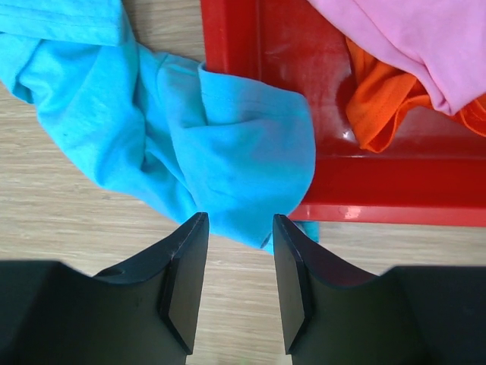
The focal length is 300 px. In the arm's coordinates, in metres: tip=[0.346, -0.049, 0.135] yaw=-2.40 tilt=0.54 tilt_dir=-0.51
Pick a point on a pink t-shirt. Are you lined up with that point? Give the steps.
Pink t-shirt: at (433, 39)
Going straight down, the gripper lands at: (250, 191)
Error right in the picture ≈ 0.104 m
Error up in the picture ≈ 0.088 m
Picture right, in the arm's axes = (cos(yaw), sin(yaw)) = (cos(-2.40), sin(-2.40)) = (-0.737, -0.675)
Picture up, in the arm's axes = (-sin(yaw), cos(yaw)) = (0.675, -0.737)
Move = error right · picture right + error up · picture up = 0.104 · (-0.737, -0.675) + 0.088 · (0.675, -0.737) = (-0.017, -0.135) m
New position = tip + move = (0.346, -0.049) + (-0.017, -0.135) = (0.329, -0.184) m
Distance to move = √((-0.017)² + (-0.135)²) = 0.136 m
Lined up (within 0.02 m)? 0.136 ≥ 0.02, so no
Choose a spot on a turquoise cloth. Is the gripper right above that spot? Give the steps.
Turquoise cloth: at (175, 134)
Going straight down, the gripper lands at: (250, 191)
Error right in the picture ≈ -0.053 m
Error up in the picture ≈ 0.030 m
Picture right, in the arm's axes = (cos(yaw), sin(yaw)) = (cos(-2.40), sin(-2.40)) = (-0.737, -0.675)
Picture up, in the arm's axes = (-sin(yaw), cos(yaw)) = (0.675, -0.737)
Move = error right · picture right + error up · picture up = -0.053 · (-0.737, -0.675) + 0.030 · (0.675, -0.737) = (0.059, 0.014) m
New position = tip + move = (0.346, -0.049) + (0.059, 0.014) = (0.405, -0.035) m
Distance to move = √(0.059² + 0.014²) = 0.061 m
Lined up (within 0.02 m)? 0.061 ≥ 0.02, so no
